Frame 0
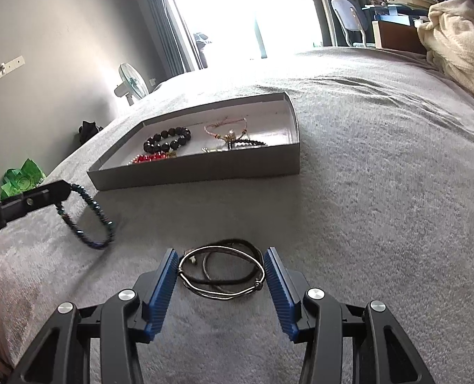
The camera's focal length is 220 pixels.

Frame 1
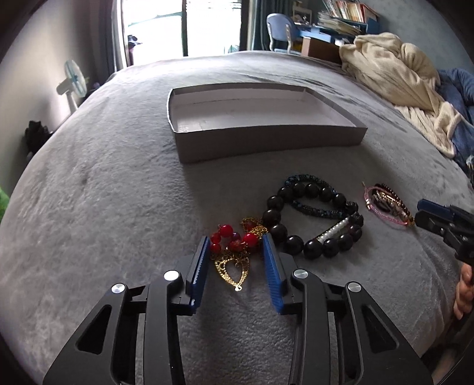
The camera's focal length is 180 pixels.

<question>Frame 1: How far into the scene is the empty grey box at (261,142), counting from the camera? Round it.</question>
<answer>Around 19 cm.</answer>
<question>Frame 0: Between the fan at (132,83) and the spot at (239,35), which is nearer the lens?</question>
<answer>The fan at (132,83).</answer>
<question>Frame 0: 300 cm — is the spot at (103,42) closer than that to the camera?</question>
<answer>Yes.</answer>
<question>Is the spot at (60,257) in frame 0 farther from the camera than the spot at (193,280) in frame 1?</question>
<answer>Yes.</answer>
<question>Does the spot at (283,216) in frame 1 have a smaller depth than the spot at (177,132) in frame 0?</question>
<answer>Yes.</answer>
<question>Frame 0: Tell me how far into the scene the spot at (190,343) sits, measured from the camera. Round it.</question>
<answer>Around 10 cm.</answer>
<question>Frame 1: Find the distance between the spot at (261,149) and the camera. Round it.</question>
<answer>Around 20 cm.</answer>
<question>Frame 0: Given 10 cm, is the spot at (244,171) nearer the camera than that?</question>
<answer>No.</answer>
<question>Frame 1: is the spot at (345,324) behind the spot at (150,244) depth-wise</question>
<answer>No.</answer>
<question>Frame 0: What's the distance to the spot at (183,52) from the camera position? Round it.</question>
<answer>Around 212 cm.</answer>
